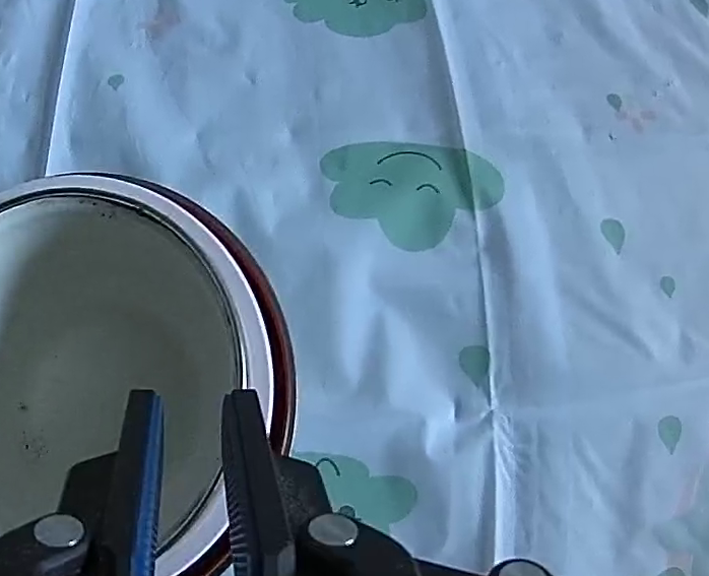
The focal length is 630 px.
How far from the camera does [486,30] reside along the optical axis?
258 mm

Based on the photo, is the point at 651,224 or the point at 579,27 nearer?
the point at 651,224

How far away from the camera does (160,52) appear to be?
0.250 meters

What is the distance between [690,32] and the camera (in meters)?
0.267

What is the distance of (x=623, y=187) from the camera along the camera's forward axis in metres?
0.238

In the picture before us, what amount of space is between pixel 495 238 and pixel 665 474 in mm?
112

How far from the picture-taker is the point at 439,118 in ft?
0.799

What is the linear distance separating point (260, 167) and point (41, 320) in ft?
0.333

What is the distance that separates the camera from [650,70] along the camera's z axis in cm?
25.7

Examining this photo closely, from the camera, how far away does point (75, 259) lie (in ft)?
0.554

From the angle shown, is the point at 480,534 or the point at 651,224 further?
the point at 651,224

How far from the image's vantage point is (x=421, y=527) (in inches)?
7.79

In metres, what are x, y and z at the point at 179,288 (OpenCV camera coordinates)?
(-0.047, 0.000, 0.164)

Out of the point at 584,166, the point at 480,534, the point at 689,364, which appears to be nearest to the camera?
the point at 480,534

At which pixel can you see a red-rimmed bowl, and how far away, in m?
(269, 336), 0.151 m

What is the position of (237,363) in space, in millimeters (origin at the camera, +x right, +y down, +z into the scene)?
(-28, 18, 146)

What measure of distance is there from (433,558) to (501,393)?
0.196 feet

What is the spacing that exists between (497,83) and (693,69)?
0.361 feet
